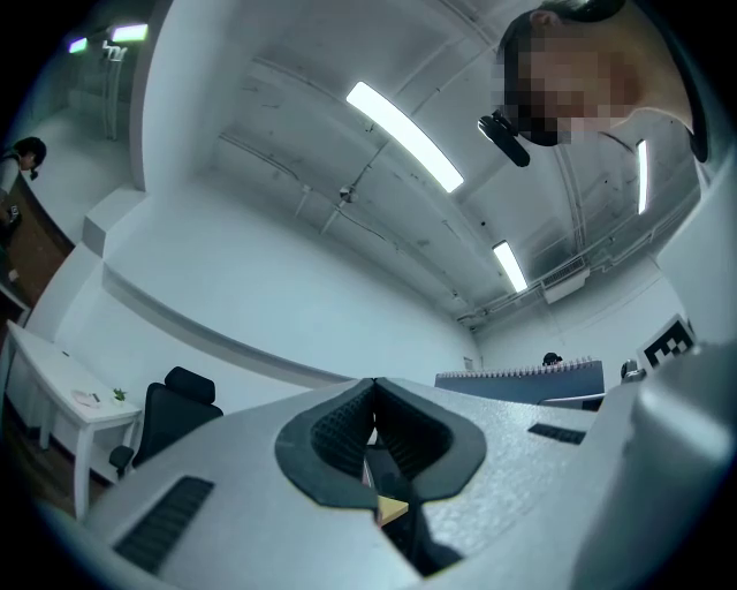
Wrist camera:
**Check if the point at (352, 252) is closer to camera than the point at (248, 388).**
No

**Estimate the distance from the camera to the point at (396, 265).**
Roughly 8.7 feet

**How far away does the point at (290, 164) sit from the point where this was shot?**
Roughly 5.6 feet

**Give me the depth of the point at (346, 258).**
Roughly 7.5 feet

